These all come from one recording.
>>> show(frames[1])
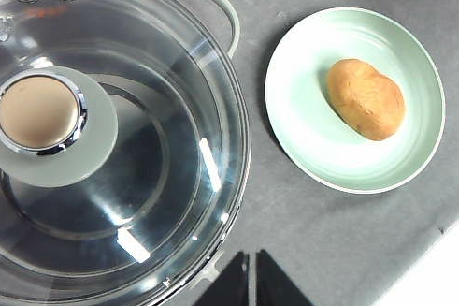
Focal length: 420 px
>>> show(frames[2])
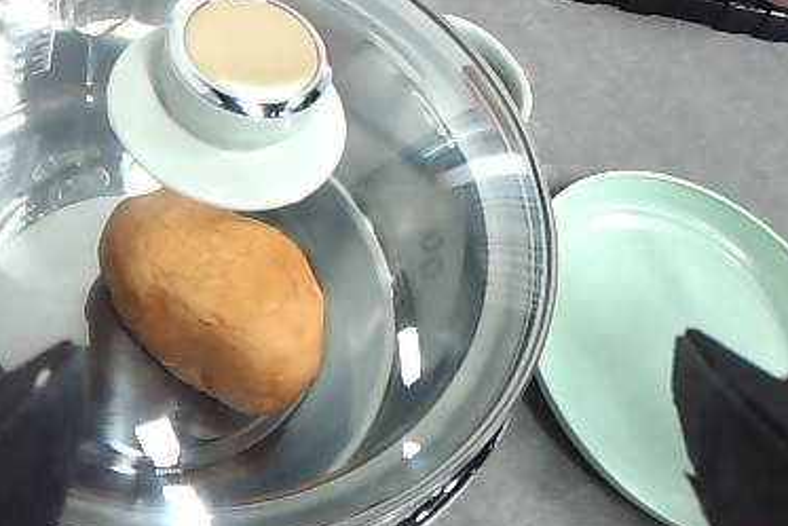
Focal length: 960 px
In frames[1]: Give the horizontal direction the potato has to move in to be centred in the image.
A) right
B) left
B
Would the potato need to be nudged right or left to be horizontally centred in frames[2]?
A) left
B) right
B
